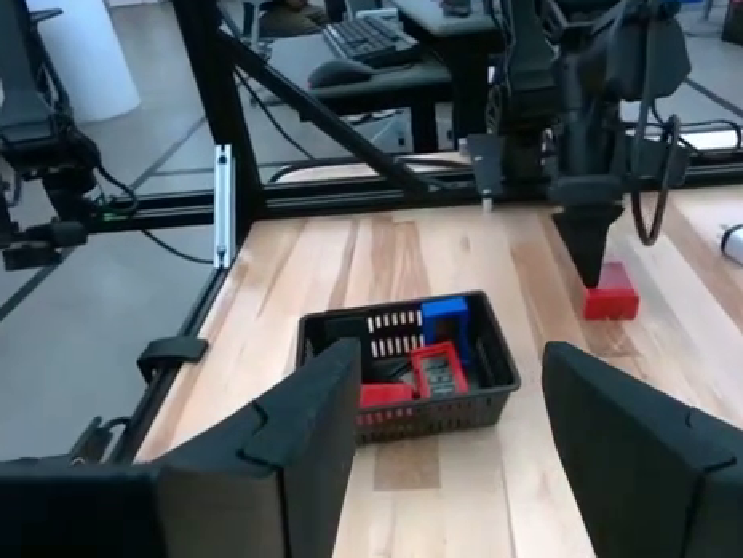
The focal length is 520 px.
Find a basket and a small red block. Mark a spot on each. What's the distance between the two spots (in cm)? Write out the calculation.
Basket: pixel (384, 325), depth ≈ 43.5 cm
Small red block: pixel (612, 299), depth ≈ 46.3 cm
Offset across the image ≈ 20.4 cm
Depth offset = 46.3 - 43.5 = 2.8 cm
Total distance = √(offset across the image² + depth offset²) = √(20.4² + 2.8²) = 20.6 cm
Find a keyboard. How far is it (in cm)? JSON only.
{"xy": [366, 40], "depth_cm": 113.1}
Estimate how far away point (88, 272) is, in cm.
232.3
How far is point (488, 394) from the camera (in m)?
0.35
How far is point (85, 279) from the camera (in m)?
2.29
